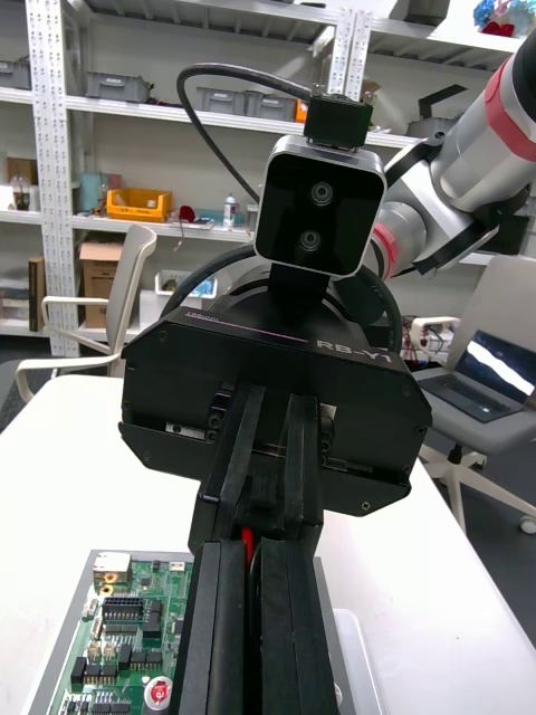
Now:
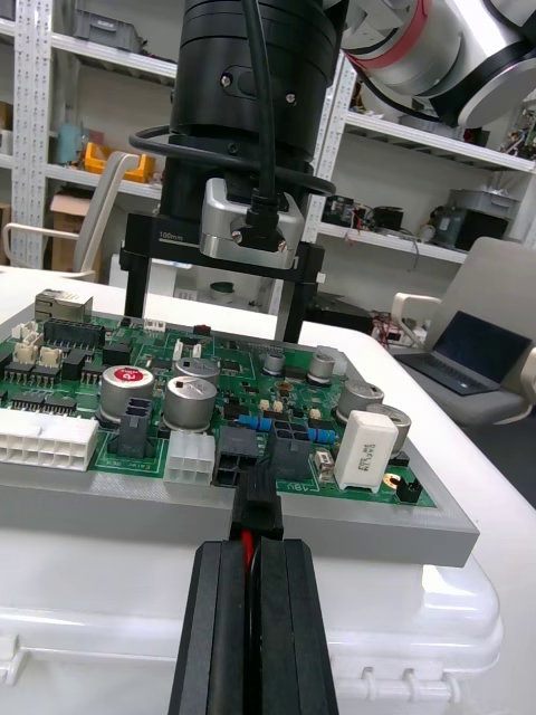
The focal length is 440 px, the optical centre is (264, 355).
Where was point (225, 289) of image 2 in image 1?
hidden
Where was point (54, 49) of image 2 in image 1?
[68, 110]
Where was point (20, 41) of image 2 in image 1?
[38, 108]
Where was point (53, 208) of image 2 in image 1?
[81, 256]
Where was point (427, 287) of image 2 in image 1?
[450, 289]
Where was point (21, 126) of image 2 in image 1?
[46, 185]
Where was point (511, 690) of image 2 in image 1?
out of view
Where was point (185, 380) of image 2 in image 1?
hidden
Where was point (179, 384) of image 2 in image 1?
hidden
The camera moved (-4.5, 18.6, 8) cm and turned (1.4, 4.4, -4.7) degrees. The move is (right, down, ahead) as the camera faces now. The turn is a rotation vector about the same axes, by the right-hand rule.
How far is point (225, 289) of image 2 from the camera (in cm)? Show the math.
Match in image 1: hidden, so can't triangulate
Depth by eye ~ 284.1 cm
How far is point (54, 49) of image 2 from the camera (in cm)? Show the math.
Match in image 1: (68, 110)
Lens distortion: too large to triangulate
Depth by eye ~ 208.6 cm
